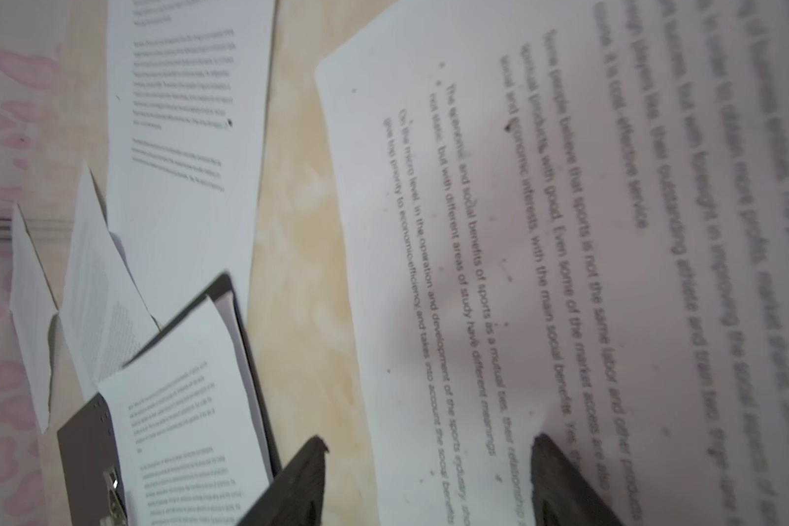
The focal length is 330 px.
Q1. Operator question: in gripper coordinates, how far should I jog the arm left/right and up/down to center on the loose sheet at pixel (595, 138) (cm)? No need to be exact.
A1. 5 to the right and 8 up

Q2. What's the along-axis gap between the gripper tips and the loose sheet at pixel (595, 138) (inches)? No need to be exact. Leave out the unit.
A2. 1

